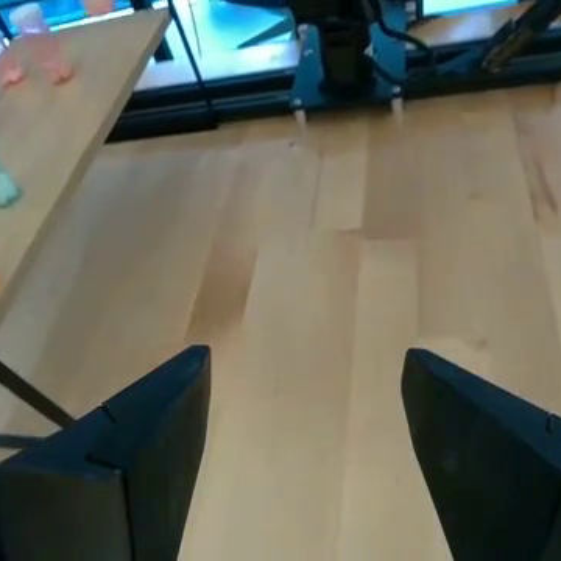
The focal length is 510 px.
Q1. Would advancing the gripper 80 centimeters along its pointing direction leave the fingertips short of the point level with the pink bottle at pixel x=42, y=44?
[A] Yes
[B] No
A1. [B] No

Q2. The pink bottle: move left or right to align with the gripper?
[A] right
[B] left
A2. [A] right

